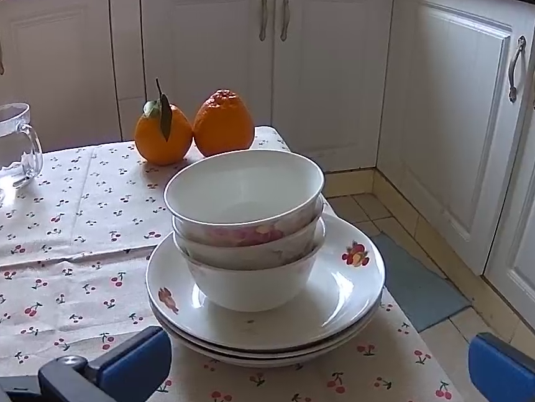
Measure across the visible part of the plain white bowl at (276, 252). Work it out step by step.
Real size: about 8.5 cm
Edge pixels: (186, 256), (314, 238)
Size in pixels = sqrt((314 - 186)^2 + (256 - 238)^2) = 129 px
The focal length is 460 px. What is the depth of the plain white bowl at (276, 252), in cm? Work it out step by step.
Distance = focal length * real size / size in pixels = 460 * 8.5 / 129 = 30.3 cm
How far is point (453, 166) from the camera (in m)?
1.17
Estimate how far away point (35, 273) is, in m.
0.38
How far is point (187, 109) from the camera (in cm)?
128.6
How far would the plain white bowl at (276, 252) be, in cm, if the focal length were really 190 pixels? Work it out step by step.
Distance = focal length * real size / size in pixels = 190 * 8.5 / 129 = 12.5 cm
